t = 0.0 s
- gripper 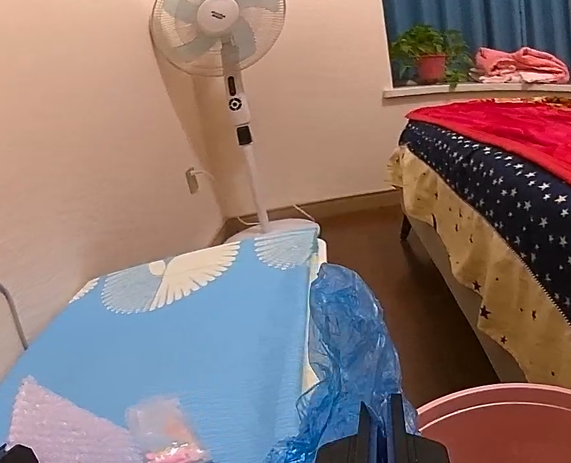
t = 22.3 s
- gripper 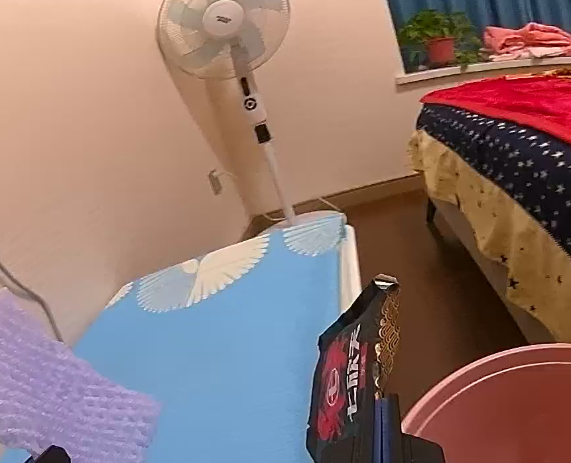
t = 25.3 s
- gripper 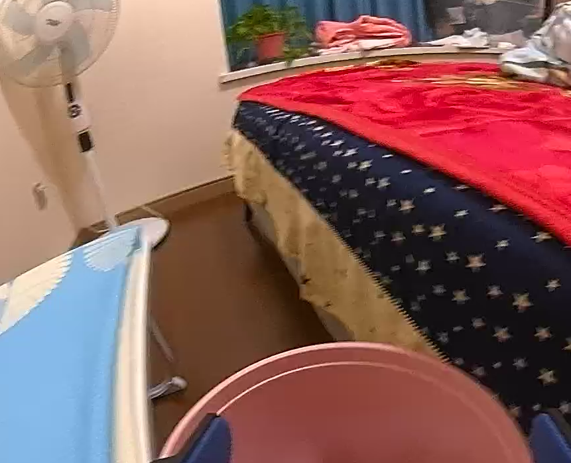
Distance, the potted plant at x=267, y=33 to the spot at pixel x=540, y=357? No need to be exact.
roughly 185 cm

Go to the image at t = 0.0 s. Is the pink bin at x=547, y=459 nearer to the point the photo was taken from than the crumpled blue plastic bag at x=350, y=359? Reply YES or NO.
NO

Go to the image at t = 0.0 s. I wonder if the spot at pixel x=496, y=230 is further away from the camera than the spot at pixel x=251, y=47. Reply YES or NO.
NO

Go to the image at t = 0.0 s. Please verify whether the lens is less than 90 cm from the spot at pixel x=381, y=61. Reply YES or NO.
NO

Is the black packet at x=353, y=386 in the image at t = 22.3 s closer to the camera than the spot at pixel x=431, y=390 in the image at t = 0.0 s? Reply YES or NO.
YES

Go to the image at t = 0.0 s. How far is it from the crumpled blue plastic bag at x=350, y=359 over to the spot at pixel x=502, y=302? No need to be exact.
roughly 41 cm

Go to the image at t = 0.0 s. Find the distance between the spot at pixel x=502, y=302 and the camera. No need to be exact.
roughly 44 cm

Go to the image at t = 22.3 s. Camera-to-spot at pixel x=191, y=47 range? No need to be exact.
roughly 127 cm

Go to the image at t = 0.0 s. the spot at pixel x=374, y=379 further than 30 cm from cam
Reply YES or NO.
NO

